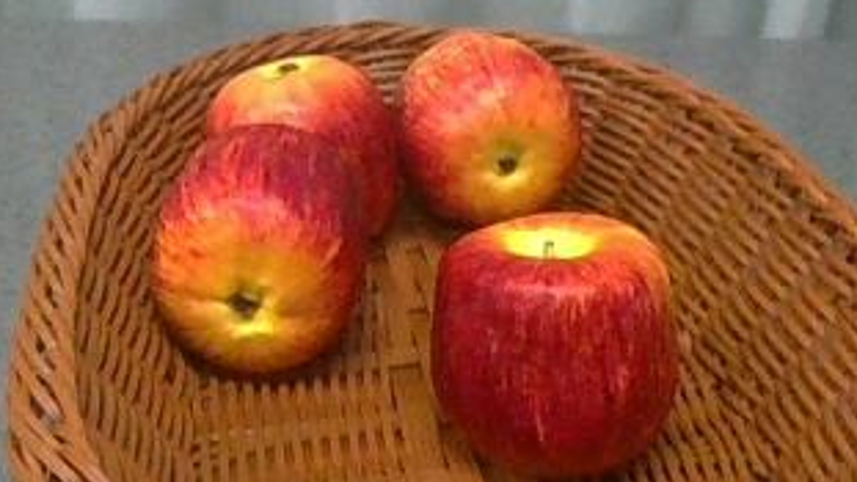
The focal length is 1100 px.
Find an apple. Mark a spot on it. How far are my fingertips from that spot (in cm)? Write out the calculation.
Where the fingertips would meet: pixel (434, 468), depth ≈ 10.2 cm
Apple: pixel (555, 359), depth ≈ 26.8 cm
Ahead = object depth - fingertip depth = 26.8 - 10.2 = 16.6 cm
Right of the fingertips ≈ 4.4 cm
Down from the fingertips ≈ 0.9 cm
Straight-line distance = √(ahead² + right² + down²) = √(16.6² + 4.4² + 0.9²) = 17.2 cm
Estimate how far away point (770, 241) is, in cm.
34.6
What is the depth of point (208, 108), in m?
0.410
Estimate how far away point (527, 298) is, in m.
0.270
